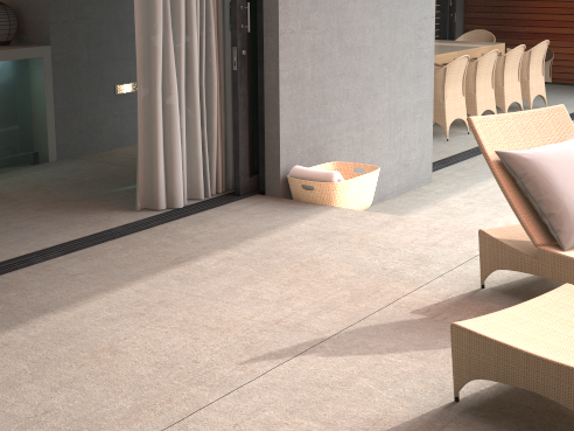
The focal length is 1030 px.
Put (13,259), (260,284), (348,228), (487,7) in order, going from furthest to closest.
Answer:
(487,7), (348,228), (13,259), (260,284)

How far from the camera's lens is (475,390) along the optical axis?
386 cm

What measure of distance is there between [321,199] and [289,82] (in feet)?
2.64

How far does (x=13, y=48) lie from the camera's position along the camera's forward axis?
7660 mm

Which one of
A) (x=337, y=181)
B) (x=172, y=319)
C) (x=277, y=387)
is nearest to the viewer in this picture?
(x=277, y=387)

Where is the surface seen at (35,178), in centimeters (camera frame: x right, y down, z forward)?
(-182, -27, 749)

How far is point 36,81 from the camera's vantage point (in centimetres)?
794

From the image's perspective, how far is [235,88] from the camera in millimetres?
6713

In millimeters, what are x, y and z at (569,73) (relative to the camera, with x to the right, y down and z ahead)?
(5159, -2596, 18593)

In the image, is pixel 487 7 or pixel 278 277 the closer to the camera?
pixel 278 277

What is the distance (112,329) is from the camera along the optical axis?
4.52 meters

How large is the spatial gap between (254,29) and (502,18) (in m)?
13.3

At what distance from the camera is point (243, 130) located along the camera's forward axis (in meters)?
6.80

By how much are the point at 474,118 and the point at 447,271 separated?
0.84 meters

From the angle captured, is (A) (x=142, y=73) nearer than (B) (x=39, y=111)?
Yes

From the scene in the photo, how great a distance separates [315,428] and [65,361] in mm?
1162

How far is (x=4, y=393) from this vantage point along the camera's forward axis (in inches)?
153

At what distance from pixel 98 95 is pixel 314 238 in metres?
3.19

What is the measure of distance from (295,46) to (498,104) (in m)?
5.39

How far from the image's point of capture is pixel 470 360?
3662mm

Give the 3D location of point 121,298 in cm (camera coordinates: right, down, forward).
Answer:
(-78, 39, 493)

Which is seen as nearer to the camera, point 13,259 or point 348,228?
point 13,259

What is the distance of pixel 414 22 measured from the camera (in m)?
8.09
